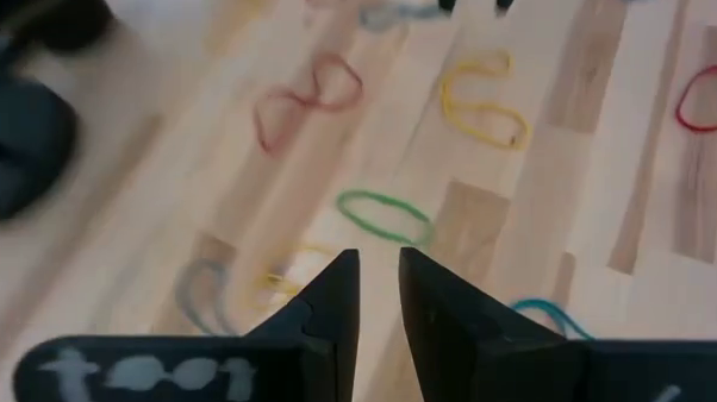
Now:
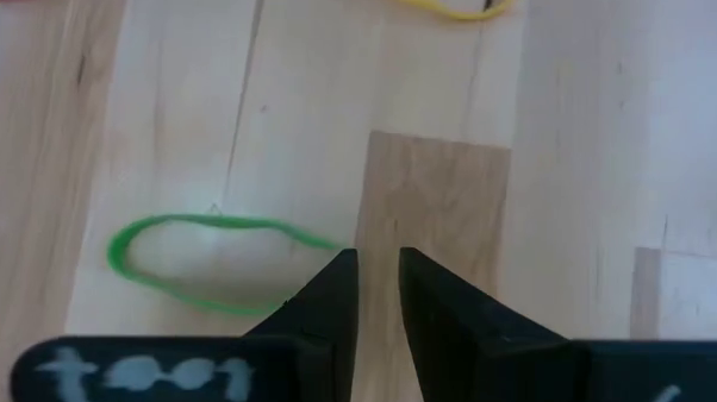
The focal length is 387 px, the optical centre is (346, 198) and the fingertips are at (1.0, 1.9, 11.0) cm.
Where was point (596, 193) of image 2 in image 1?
[548, 227]
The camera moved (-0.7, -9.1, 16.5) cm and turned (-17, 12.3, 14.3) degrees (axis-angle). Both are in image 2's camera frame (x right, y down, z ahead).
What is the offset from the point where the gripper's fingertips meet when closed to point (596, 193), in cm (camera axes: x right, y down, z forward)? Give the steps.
Same point in image 1: (548, 227)
Lens distortion: small
Without the rotation = (548, 227) rotated by (17, -12.3, -14.3) degrees = (444, 75)
Shift in x = 444 - 596 = -152 px
Pixels from centre = 444 - 346 = 98 px
Depth = (focal length * move right - pixels from centre * move ahead) / shift = (387 * (-0.7) - 98 * 16.5) / (-152) = (-270.9 - 1617) / (-152) = -1887.9 / (-152) = 12.4 cm
Right of the camera = (x - centre x) * depth / focal length = (596 - 346) * 12.4 / 387 = 8.0 cm
Down from the camera = (y - centre y) * depth / focal length = (193 - 198) * 12.4 / 387 = -0.2 cm
From the fingertips = (right, down, depth) - fingertips = (8.0, -0.2, 12.4) - (1.0, 1.9, 11.0) = (7.0, -2.1, 1.4) cm
Would closing now pinch that exact spot? no
